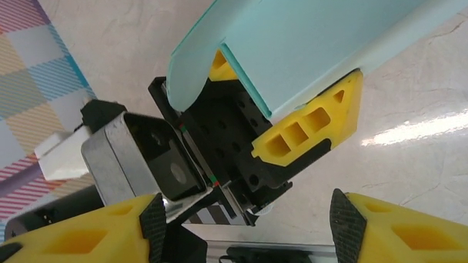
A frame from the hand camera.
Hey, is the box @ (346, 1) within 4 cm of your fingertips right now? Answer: no
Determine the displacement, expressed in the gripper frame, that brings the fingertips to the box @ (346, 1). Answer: right 3.2 cm; up 5.6 cm; forward 3.4 cm
